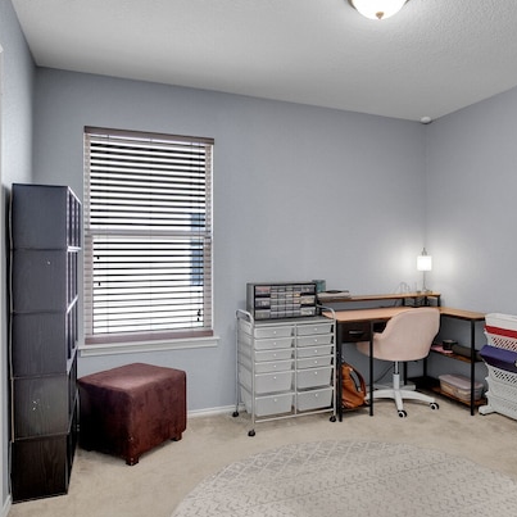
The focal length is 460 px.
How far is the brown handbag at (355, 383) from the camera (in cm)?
376.6
